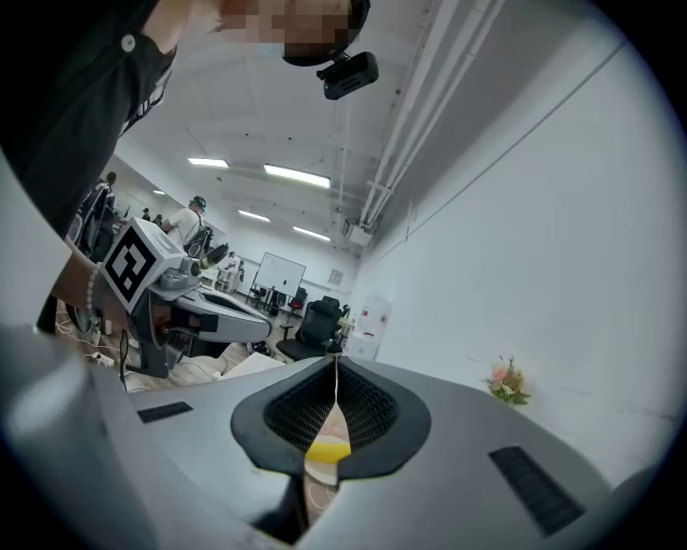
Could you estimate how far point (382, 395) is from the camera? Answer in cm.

6.5 centimetres

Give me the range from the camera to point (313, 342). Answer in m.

2.161 metres

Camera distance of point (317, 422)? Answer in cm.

7.8 centimetres

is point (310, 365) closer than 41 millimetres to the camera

No

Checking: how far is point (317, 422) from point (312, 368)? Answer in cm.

3.6 centimetres

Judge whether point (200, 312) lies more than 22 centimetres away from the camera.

No

